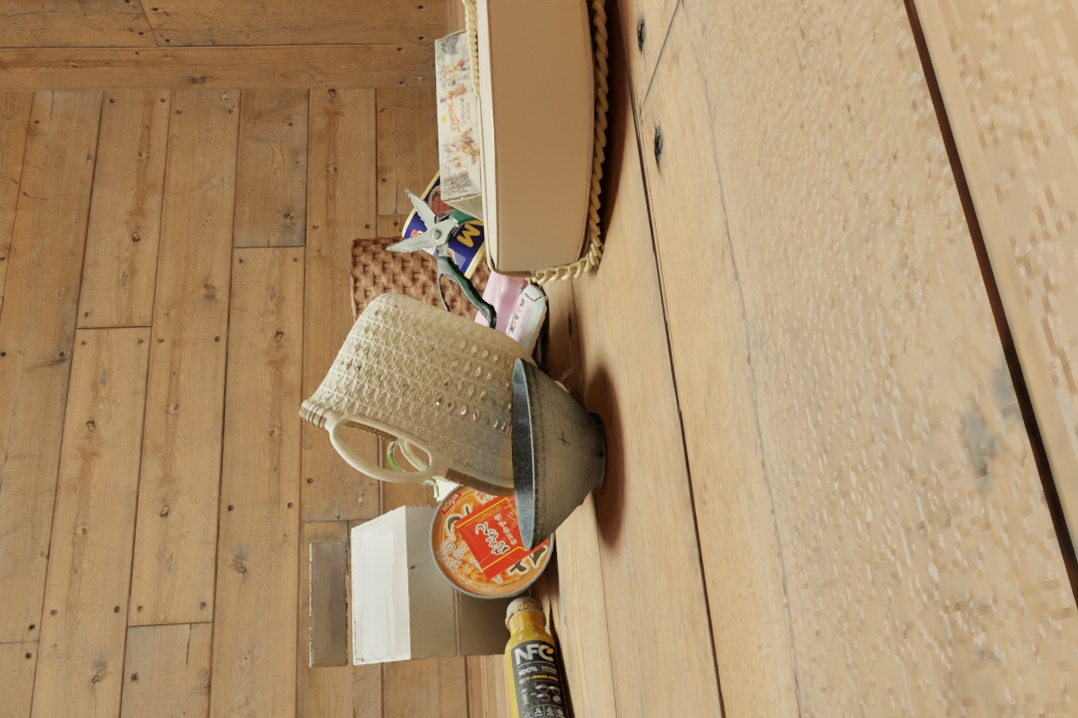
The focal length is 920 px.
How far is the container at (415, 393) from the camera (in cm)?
80.9
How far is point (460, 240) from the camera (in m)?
1.02
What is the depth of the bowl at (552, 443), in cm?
65.6
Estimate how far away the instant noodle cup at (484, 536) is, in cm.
95.8
